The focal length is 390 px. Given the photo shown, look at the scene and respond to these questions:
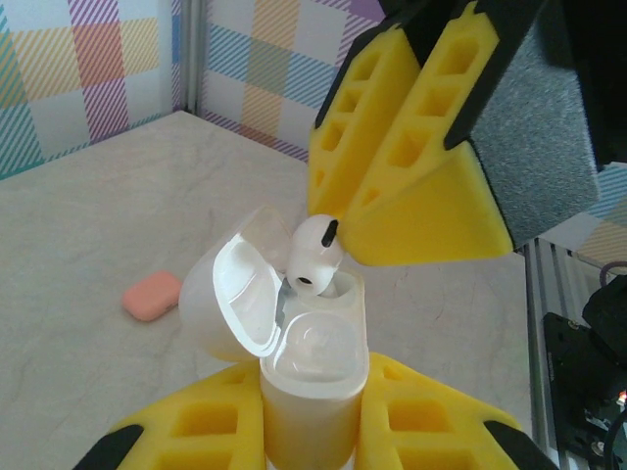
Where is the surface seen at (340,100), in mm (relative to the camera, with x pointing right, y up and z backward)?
(10, 43, -122)

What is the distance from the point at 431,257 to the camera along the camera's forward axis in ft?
0.317

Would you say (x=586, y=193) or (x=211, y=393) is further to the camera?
(x=586, y=193)

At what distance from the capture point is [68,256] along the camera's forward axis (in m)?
0.432

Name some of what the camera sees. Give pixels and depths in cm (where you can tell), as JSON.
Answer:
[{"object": "salmon-pink pebble-shaped case", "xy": [152, 296], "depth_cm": 39.2}, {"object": "lid", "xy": [230, 299]}, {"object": "white charging case", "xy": [313, 377], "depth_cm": 7.1}, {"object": "white earbud", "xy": [315, 257], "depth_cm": 9.8}]

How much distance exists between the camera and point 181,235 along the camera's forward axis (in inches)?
19.68

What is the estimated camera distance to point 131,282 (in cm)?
42.4

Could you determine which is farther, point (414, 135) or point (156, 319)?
point (156, 319)

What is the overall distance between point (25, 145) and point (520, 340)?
0.726 meters

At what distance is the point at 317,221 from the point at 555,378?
1.553ft

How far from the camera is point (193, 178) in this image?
60.7 cm

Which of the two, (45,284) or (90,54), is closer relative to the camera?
(45,284)

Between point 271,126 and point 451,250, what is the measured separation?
75.9 cm

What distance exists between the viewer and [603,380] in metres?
0.407

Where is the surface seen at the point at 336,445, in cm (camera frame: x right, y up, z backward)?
(0.5, -3.9, -7.2)

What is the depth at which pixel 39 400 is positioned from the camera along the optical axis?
0.312 metres

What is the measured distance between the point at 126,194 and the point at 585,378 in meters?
0.614

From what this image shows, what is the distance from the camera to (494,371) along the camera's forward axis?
0.439m
